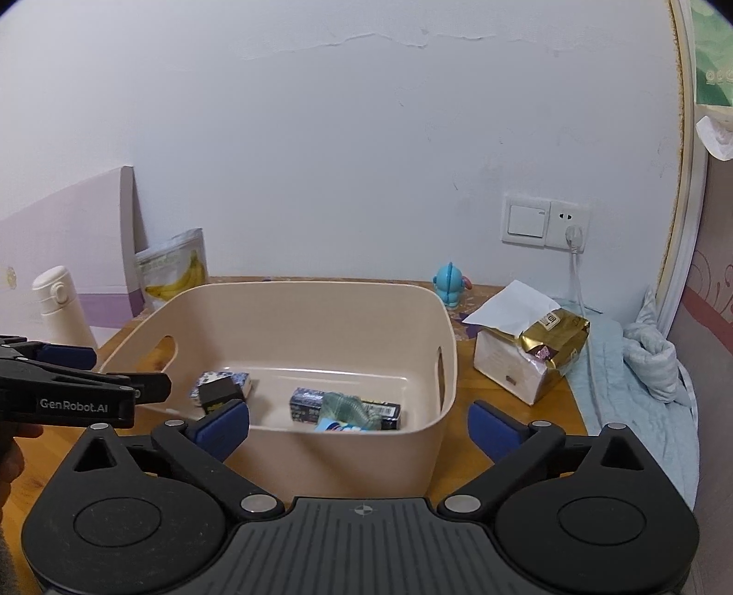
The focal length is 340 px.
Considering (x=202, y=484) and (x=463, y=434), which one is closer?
(x=202, y=484)

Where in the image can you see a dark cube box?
(220,393)

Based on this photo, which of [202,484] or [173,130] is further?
[173,130]

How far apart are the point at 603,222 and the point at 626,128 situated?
19.6 centimetres

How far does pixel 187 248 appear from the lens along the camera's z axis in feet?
1.595

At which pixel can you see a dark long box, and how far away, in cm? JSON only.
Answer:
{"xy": [380, 409], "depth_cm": 31.6}

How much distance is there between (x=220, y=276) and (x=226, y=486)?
71.8 cm

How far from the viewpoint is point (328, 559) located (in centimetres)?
4.1

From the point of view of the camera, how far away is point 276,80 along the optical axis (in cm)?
52.0

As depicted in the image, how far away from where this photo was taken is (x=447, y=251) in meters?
0.619

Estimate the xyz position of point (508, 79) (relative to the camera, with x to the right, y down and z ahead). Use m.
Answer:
(0.237, -0.372, 0.463)

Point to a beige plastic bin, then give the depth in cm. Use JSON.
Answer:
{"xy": [440, 322], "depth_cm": 30.7}

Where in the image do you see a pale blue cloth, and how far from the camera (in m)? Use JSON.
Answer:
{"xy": [634, 367], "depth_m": 0.427}

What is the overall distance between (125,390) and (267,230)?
0.548m

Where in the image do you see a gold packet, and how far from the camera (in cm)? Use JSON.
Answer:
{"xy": [528, 349], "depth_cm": 34.3}

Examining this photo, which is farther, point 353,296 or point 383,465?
point 353,296

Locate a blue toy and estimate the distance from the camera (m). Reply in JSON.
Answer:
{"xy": [451, 285], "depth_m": 0.535}

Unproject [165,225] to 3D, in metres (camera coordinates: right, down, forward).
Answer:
(-0.454, -0.172, 0.681)

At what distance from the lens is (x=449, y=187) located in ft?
1.865

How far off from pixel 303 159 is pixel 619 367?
24.89 inches

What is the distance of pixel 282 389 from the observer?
383 mm

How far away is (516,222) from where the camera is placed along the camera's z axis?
570mm

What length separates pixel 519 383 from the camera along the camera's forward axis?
1.156ft
